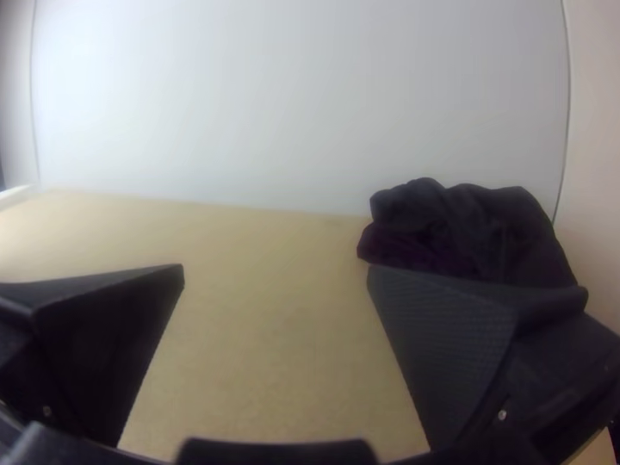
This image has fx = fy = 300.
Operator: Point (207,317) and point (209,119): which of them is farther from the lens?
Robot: point (209,119)
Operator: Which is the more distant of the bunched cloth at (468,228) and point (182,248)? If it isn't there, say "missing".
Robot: point (182,248)
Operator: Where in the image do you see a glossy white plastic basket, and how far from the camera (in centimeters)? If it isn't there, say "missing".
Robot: missing
